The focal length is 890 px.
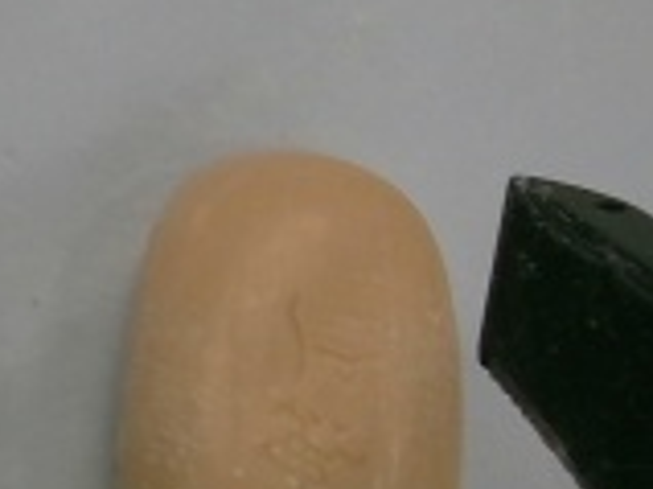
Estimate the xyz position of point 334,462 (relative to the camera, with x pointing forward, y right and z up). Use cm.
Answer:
(14.5, 0.1, -3.4)

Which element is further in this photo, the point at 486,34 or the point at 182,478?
the point at 486,34

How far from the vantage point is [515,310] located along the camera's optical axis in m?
0.110

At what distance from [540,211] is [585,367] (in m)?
0.018

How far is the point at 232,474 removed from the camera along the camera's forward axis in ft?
0.454

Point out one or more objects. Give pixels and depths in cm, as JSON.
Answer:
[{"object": "soap bar", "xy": [289, 417], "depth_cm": 14.4}]

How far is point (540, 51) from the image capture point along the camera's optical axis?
212 mm

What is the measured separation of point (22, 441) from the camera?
152mm

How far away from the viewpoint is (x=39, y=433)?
0.154m

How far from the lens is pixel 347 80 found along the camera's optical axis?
194 millimetres

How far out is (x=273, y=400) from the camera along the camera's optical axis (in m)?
0.144

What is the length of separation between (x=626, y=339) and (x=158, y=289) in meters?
0.080

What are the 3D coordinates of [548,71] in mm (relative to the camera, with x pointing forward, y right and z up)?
(211, 46, 38)

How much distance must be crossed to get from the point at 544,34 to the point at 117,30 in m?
0.095

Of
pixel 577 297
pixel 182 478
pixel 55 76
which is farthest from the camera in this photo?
pixel 55 76

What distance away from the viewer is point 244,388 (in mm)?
143

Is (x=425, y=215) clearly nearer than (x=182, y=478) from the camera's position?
No

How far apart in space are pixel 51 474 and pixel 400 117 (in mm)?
102
